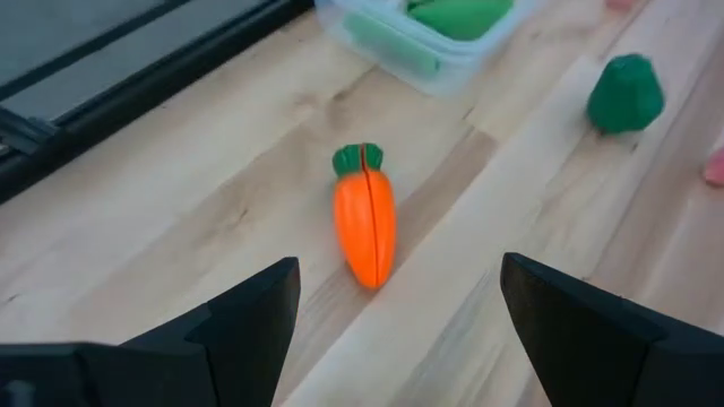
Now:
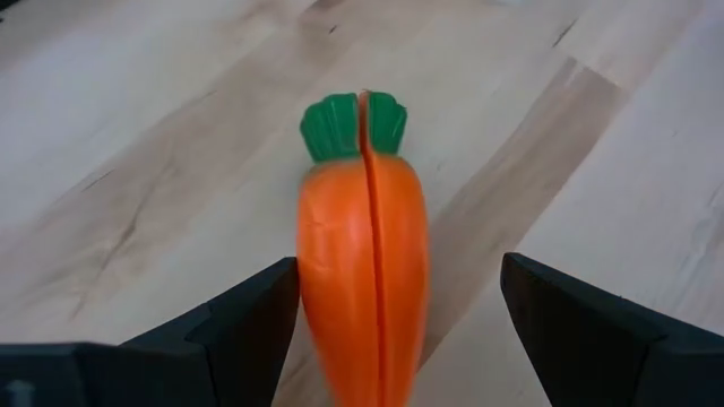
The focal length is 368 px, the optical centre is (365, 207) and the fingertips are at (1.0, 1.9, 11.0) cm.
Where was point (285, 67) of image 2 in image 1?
[319, 131]
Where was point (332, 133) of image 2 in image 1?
[348, 163]
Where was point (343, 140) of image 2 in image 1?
[353, 165]
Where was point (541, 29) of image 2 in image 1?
[456, 110]
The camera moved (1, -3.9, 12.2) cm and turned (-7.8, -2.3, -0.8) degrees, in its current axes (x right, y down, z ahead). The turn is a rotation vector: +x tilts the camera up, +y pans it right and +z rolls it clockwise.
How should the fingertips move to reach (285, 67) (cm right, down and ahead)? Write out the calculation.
In image 1: (319, 131)
Lens distortion: small
With the camera's turn undone = (319, 131) rotated by (7.8, 2.3, 0.8) degrees = (334, 77)
Shift in x = 334 − 285 = 49 px
Pixels from centre = 334 − 365 = -31 px
Depth = (focal length × move right − pixels from centre × move ahead) ÷ shift = (368 × 1 − (-31) × 12.2) ÷ 49 = (368 − (-378.2)) ÷ 49 = 746.2 ÷ 49 = 15.2 cm
Right of the camera = (x − centre x) × depth ÷ focal length = (285 − 365) × 15.2 ÷ 368 = -3.3 cm
Down from the camera = (y − centre y) × depth ÷ focal length = (67 − 207) × 15.2 ÷ 368 = -5.8 cm
From the fingertips = (right, down, depth) − fingertips = (-3.3, -5.8, 15.2) − (1.0, 1.9, 11.0) = (-4.3, -7.7, 4.2) cm
Between the fingers? no
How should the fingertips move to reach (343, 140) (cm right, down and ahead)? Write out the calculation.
In image 1: (353, 165)
Lens distortion: small
With the camera's turn undone = (353, 165) rotated by (7.8, 2.3, 0.8) degrees = (369, 113)
Shift in y = 113 − 140 = -27 px
Pixels from centre = 113 − 207 = -94 px
Depth = (focal length × move down − pixels from centre × move ahead) ÷ shift = (368 × (-3.9) − (-94) × 12.2) ÷ (-27) = (-1435.2 − (-1146.8)) ÷ (-27) = -288.4 ÷ (-27) = 10.7 cm
Right of the camera = (x − centre x) × depth ÷ focal length = (343 − 365) × 10.7 ÷ 368 = -0.6 cm
Down from the camera = (y − centre y) × depth ÷ focal length = (140 − 207) × 10.7 ÷ 368 = -1.9 cm
From the fingertips = (right, down, depth) − fingertips = (-0.6, -1.9, 10.7) − (1.0, 1.9, 11.0) = (-1.6, -3.8, -0.3) cm
Between the fingers? no
